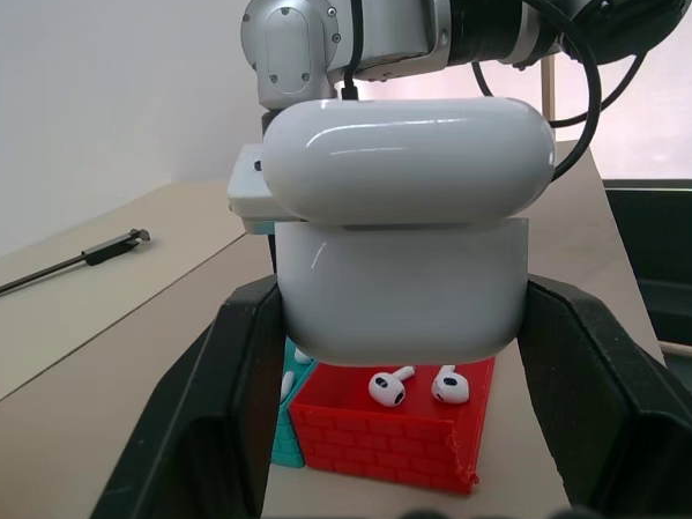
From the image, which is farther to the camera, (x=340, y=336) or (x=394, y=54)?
(x=394, y=54)

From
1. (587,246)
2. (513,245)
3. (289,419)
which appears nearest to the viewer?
(513,245)

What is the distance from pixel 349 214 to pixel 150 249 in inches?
20.44

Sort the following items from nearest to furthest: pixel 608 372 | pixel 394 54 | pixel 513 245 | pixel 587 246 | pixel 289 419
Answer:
pixel 608 372
pixel 513 245
pixel 289 419
pixel 394 54
pixel 587 246

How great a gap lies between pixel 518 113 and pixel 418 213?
0.072ft

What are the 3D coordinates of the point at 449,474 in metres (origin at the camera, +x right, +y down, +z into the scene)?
(0.039, 0.081, 0.168)

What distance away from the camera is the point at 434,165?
0.233ft

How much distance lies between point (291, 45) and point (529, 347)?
221 millimetres

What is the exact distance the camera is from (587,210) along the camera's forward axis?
16.16 inches

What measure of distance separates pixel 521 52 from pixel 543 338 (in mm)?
259

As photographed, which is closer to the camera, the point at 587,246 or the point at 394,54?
the point at 394,54

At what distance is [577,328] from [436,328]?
0.026 m

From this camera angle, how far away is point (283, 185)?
0.075 metres

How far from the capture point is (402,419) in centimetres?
16.9

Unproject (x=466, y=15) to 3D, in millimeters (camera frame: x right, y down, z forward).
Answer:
(70, -141, 261)

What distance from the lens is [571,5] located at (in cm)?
25.8

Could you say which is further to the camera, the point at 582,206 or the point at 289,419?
the point at 582,206

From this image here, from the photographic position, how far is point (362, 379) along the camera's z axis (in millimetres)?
242

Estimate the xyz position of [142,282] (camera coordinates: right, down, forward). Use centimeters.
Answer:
(-19.7, 2.3, 44.3)

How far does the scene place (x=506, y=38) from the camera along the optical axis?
275 mm

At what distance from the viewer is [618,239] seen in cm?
35.0

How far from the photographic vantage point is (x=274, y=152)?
73 mm
